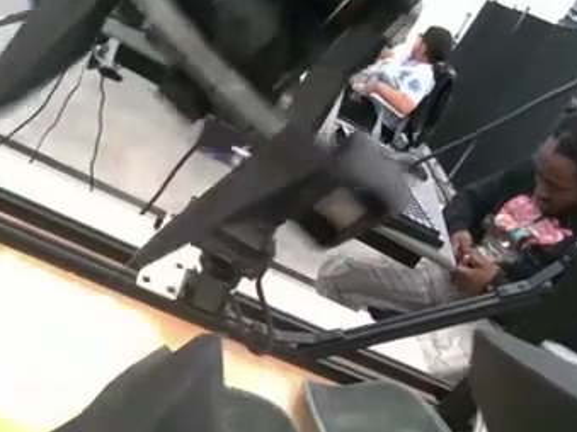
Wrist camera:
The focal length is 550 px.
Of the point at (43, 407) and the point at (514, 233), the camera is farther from the point at (514, 233).
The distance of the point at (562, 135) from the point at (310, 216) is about 1.32m.
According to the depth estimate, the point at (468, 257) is 1.50m from the camera.
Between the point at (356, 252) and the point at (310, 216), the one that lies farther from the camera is the point at (356, 252).
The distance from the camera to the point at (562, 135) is 1.35m.
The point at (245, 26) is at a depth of 0.20m.
